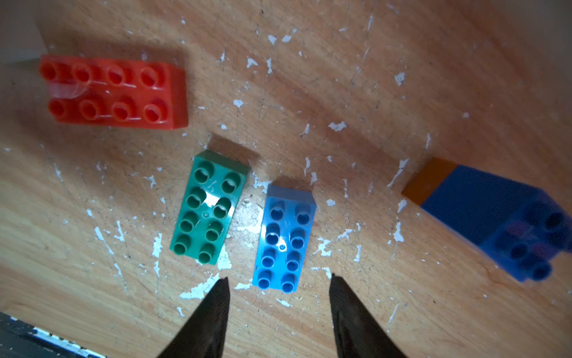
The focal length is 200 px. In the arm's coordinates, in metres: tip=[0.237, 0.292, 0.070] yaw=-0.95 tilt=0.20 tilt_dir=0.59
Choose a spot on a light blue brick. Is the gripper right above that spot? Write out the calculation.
Light blue brick: pixel (283, 238)
Where the gripper would land: (281, 242)
Gap right in the picture ≈ 0.002 m
Gap up in the picture ≈ 0.002 m
Picture right, in the arm's axes = (cos(yaw), sin(yaw)) = (cos(-0.95), sin(-0.95)) = (0.582, -0.813)
Picture up, in the arm's axes = (-sin(yaw), cos(yaw)) = (0.813, 0.582)
Move = gap right * picture right + gap up * picture up = 0.002 * (0.582, -0.813) + 0.002 * (0.813, 0.582) = (0.003, 0.000) m
Goal = tip + move = (0.237, 0.292) + (0.003, 0.000) = (0.240, 0.292) m
Distance to move = sqrt(0.003^2 + 0.000^2) = 0.003 m
Lined up (within 0.02 m)? 0.003 < 0.02, so yes
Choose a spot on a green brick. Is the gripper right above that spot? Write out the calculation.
Green brick: pixel (206, 208)
Where the gripper would land: (281, 242)
Gap right in the picture ≈ -0.046 m
Gap up in the picture ≈ 0.023 m
Picture right, in the arm's axes = (cos(yaw), sin(yaw)) = (cos(-0.95), sin(-0.95)) = (0.582, -0.813)
Picture up, in the arm's axes = (-sin(yaw), cos(yaw)) = (0.813, 0.582)
Move = gap right * picture right + gap up * picture up = -0.046 * (0.582, -0.813) + 0.023 * (0.813, 0.582) = (-0.008, 0.051) m
Goal = tip + move = (0.237, 0.292) + (-0.008, 0.051) = (0.229, 0.343) m
Distance to move = sqrt((-0.008)^2 + 0.051^2) = 0.052 m
Lined up (within 0.02 m)? 0.052 >= 0.02, so no
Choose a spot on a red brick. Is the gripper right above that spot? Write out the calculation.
Red brick: pixel (114, 93)
Where the gripper would land: (281, 242)
Gap right in the picture ≈ -0.089 m
Gap up in the picture ≈ 0.084 m
Picture right, in the arm's axes = (cos(yaw), sin(yaw)) = (cos(-0.95), sin(-0.95)) = (0.582, -0.813)
Picture up, in the arm's axes = (-sin(yaw), cos(yaw)) = (0.813, 0.582)
Move = gap right * picture right + gap up * picture up = -0.089 * (0.582, -0.813) + 0.084 * (0.813, 0.582) = (0.016, 0.121) m
Goal = tip + move = (0.237, 0.292) + (0.016, 0.121) = (0.253, 0.413) m
Distance to move = sqrt(0.016^2 + 0.121^2) = 0.122 m
Lined up (within 0.02 m)? 0.122 >= 0.02, so no
